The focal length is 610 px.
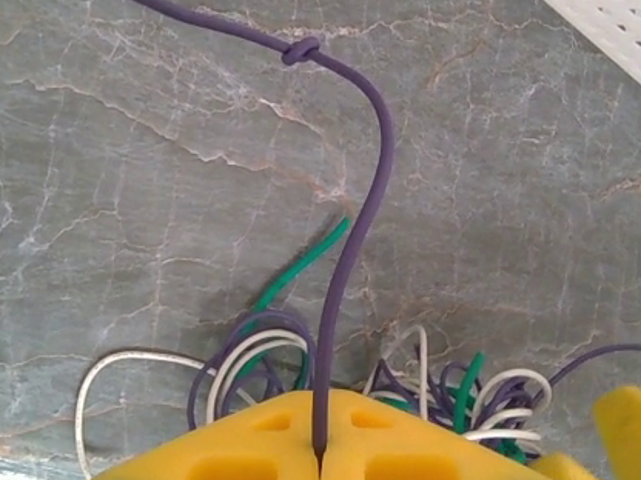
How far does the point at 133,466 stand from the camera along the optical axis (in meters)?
0.071

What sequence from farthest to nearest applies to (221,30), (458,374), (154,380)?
(458,374) > (154,380) > (221,30)

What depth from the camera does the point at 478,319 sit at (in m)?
0.236

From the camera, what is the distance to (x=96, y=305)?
6.86 inches

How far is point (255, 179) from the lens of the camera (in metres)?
0.189

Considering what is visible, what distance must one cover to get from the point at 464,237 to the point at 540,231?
38 mm

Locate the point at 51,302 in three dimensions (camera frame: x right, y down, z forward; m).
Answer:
(-0.075, 0.017, 0.169)

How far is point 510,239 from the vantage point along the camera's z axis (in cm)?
23.7

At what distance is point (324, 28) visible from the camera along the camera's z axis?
0.191m

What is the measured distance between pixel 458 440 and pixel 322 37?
14.6 centimetres

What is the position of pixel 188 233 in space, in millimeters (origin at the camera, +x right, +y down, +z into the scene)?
(-40, -2, 182)

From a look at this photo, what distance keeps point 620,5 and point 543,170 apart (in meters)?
0.072

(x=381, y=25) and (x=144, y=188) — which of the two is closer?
(x=144, y=188)

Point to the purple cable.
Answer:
[304, 53]

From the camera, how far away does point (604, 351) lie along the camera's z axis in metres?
0.270

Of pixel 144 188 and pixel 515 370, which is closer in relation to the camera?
pixel 144 188

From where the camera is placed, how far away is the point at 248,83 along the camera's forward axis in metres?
0.183
